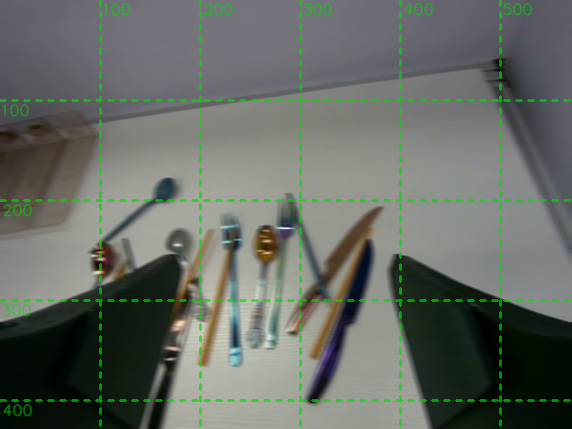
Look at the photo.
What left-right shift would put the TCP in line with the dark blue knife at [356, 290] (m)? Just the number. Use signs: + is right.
0.09
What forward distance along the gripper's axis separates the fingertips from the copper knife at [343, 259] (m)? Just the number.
0.18
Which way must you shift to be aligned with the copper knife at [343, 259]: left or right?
right
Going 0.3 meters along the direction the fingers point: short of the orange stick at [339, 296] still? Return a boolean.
False
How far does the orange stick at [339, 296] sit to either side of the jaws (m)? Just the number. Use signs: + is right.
0.07
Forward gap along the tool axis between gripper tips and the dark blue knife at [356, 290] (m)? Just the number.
0.13
